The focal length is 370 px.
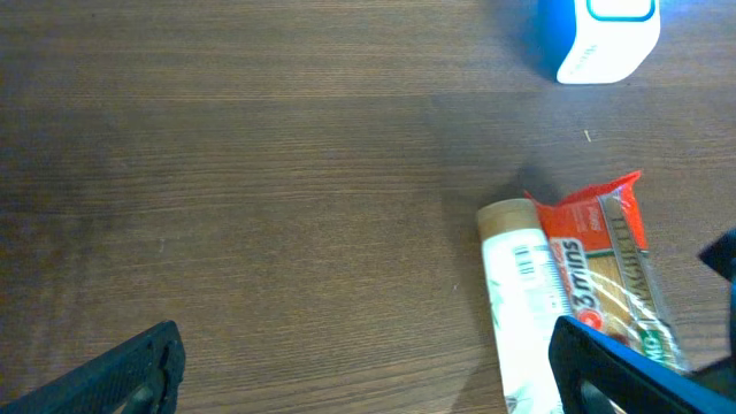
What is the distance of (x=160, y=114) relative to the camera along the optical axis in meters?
0.35

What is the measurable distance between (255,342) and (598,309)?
0.25 metres

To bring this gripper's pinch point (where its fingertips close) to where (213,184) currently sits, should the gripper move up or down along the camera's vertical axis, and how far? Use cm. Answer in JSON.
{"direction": "up", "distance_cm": 5.4}

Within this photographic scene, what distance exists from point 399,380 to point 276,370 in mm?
93

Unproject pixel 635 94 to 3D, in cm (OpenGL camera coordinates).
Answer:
(29.4, 12.5, -40.9)

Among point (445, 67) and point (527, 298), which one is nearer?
point (527, 298)

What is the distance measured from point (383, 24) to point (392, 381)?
358 millimetres

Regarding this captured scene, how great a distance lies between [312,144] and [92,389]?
0.977ft

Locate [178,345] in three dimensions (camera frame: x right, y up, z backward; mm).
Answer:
(-49, -35, -95)

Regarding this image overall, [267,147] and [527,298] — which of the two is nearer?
[527,298]

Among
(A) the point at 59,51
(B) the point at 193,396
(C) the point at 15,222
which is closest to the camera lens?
(B) the point at 193,396

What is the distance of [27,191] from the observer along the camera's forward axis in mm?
308

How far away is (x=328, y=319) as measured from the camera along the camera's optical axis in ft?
0.96

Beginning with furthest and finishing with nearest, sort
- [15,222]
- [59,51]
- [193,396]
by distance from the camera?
1. [59,51]
2. [15,222]
3. [193,396]

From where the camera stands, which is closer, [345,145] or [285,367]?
[285,367]

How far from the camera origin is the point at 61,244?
29.5cm

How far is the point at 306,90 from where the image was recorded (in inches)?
14.59

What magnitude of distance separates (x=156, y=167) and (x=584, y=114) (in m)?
0.42

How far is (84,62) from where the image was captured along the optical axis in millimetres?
359

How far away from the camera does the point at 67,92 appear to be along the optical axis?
34.5 centimetres

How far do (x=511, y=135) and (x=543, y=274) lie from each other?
0.16 m

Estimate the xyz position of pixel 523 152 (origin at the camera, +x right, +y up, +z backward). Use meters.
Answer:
(0.152, 0.055, -0.368)

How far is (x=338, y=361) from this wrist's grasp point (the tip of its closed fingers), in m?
0.21

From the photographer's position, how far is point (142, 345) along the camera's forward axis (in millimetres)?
79

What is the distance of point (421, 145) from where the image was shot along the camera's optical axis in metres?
0.36

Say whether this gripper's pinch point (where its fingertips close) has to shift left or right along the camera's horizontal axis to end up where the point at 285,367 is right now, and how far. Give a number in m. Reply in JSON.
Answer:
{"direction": "left", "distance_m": 0.062}

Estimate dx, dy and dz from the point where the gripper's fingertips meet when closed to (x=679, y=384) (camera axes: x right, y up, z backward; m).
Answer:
(0.053, 0.004, 0.032)
